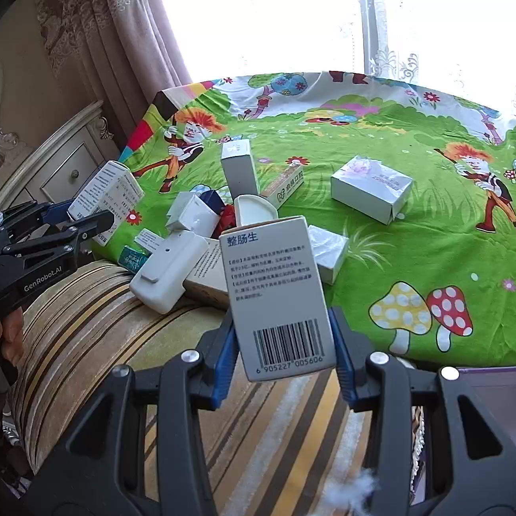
In the comparison between the barcode and the flat white box, the closer to the camera is the barcode.
The actual length of the barcode is close to 1 inch.
